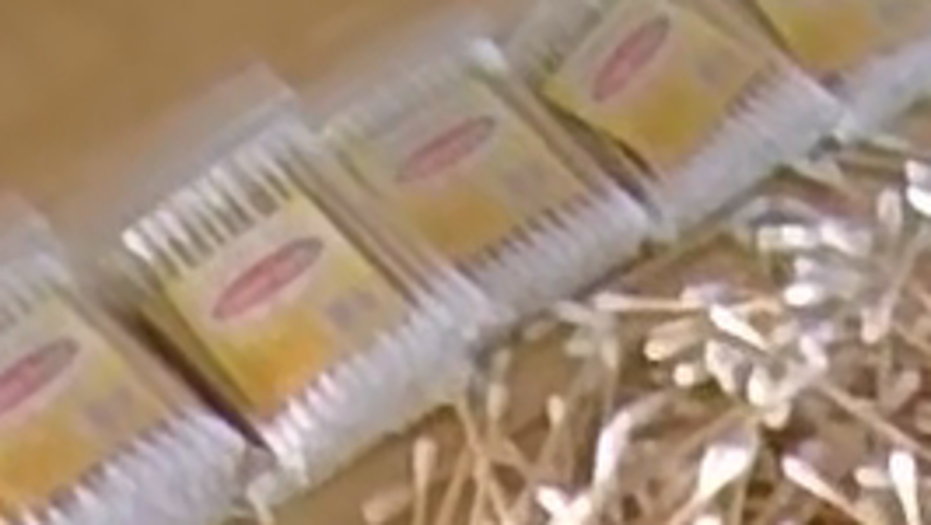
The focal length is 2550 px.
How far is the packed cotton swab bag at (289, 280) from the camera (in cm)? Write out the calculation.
Opposite edges: (165, 124), (398, 430)
Actual size: about 8.9 cm
Apparent size = sqrt((398 - 165)^2 + (430 - 124)^2) = 385 px
Depth = focal length * actual size / apparent size = 2550 * 8.9 / 385 = 58.9 cm
